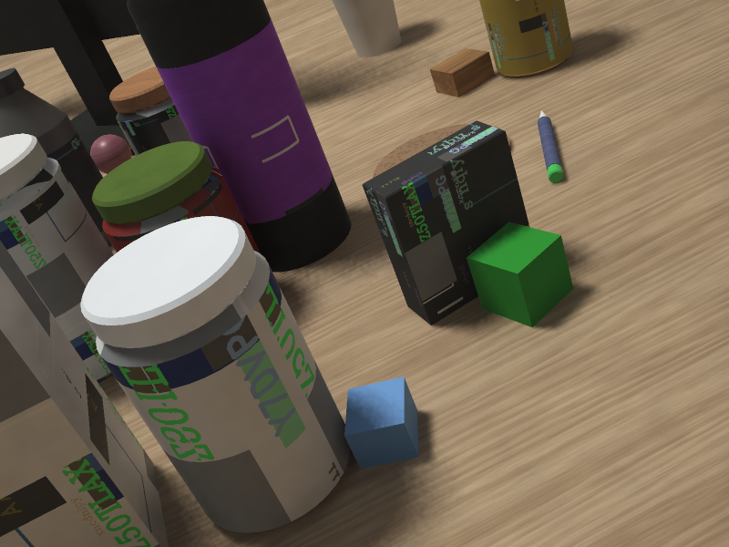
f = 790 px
the pen seen at (549, 149) or the point at (19, 495) in front:
point at (19, 495)
estimated depth of the jar seen at (219, 372) (cm):
30.1
the block seen at (462, 72) observed depth (cm):
67.2
